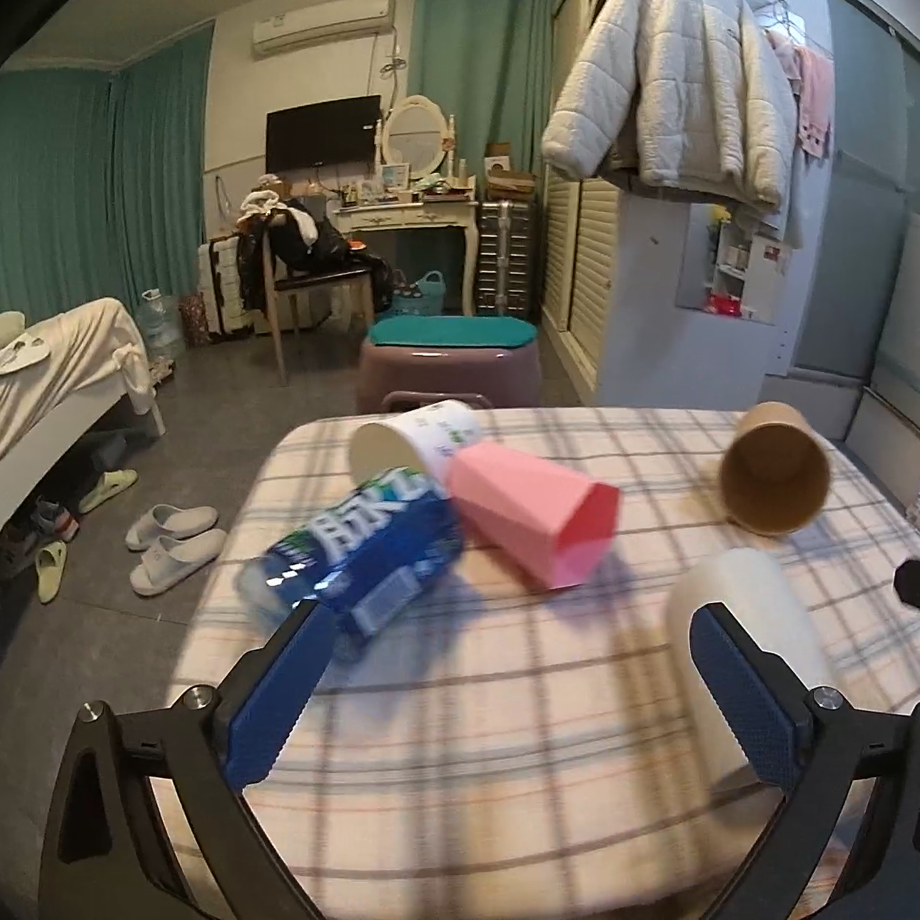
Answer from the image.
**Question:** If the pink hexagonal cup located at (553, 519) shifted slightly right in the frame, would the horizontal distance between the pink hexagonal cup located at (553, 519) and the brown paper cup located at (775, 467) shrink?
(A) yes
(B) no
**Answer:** A

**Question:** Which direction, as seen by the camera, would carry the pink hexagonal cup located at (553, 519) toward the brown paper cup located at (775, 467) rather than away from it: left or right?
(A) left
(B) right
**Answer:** B

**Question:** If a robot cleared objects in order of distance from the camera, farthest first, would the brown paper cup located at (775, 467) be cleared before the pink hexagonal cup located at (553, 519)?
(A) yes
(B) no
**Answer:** A

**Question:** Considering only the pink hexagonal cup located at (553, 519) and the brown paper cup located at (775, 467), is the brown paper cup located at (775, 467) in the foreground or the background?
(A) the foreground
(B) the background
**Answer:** B

